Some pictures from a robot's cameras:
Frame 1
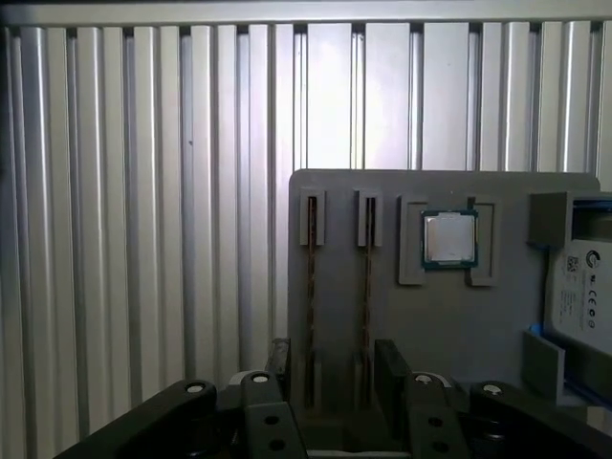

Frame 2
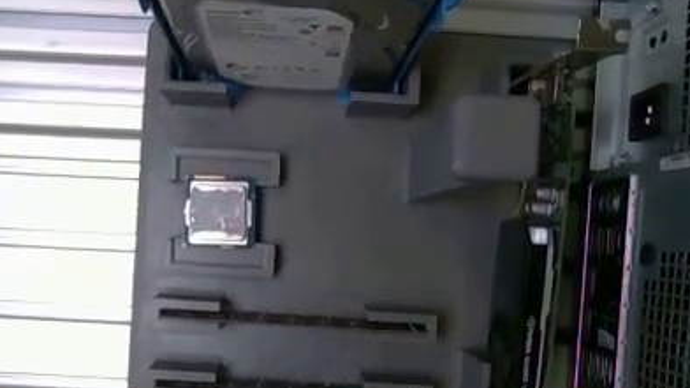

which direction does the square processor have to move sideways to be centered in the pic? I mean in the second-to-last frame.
left
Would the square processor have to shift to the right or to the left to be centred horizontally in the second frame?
right
